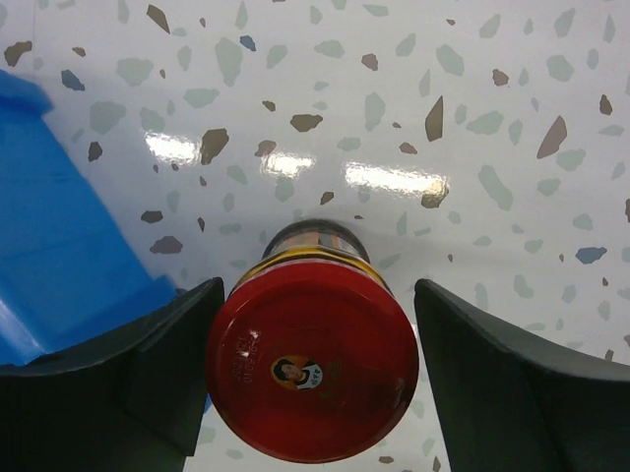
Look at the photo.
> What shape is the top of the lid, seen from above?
Round, like a disc
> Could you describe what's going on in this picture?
Two dark gripper fingers are on either side of a container with a round red lid, seen from above. It is over a glossy white surface scattered with green, brown and grey flecks, with a few bright reflections. A bright blue object sits at the left edge.
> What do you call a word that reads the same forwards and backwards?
A palindrome
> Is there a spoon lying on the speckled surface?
No, there's no spoon in view.
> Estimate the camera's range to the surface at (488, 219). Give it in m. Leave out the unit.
0.244
